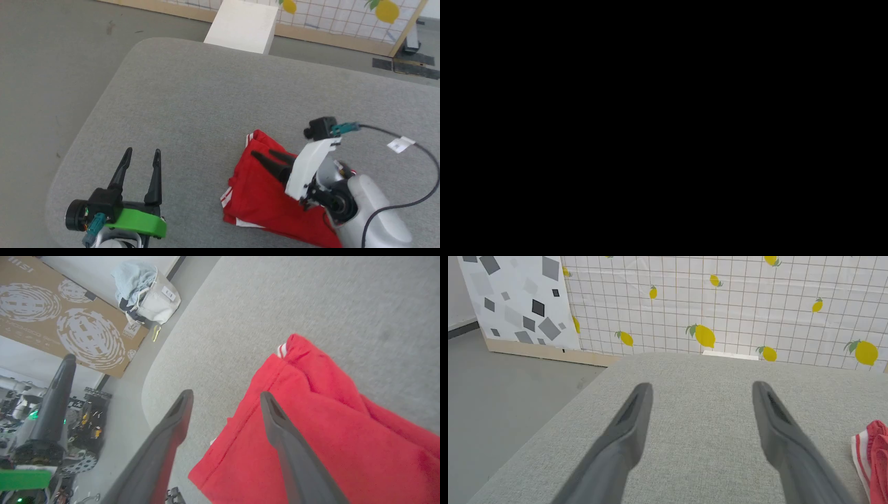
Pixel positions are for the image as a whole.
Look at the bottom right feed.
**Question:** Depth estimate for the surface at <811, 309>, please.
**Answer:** About 0.774 m.

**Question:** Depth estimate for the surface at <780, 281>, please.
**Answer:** About 0.763 m.

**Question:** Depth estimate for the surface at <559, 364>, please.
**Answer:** About 1.204 m.

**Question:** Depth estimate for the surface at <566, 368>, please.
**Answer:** About 1.177 m.

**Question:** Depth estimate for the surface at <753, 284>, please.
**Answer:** About 0.794 m.

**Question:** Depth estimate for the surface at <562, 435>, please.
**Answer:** About 0.319 m.

